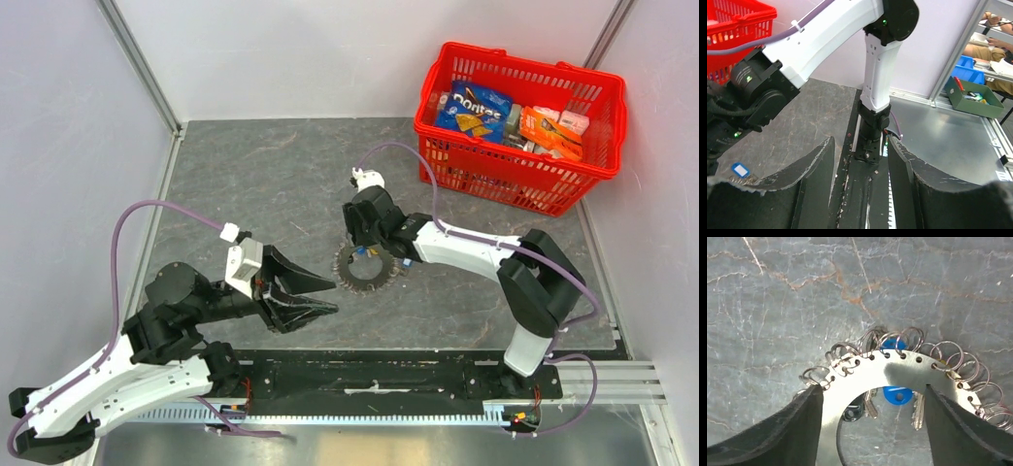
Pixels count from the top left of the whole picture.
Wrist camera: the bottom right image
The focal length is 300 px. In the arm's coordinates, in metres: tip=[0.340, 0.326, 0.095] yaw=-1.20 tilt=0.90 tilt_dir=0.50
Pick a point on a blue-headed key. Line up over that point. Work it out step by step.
Blue-headed key: at (898, 395)
Spot straight below the gripper: (891, 381)
Error right in the image ≈ 0.004 m
Error up in the image ≈ -0.011 m
Image right, in the arm's axes = (cos(yaw), sin(yaw)) = (cos(-1.20), sin(-1.20)) = (0.362, -0.932)
Image up, in the arm's axes = (-sin(yaw), cos(yaw)) = (0.932, 0.362)
Move = error right · image right + error up · image up = 0.004 · (0.362, -0.932) + (-0.011) · (0.932, 0.362) = (-0.009, -0.008) m
New position = tip + move = (0.340, 0.326) + (-0.009, -0.008) = (0.331, 0.318) m
Length of the move = √((-0.009)² + (-0.008)²) = 0.012 m
Lined up before moving (within 0.02 m)? 0.012 < 0.02, so yes
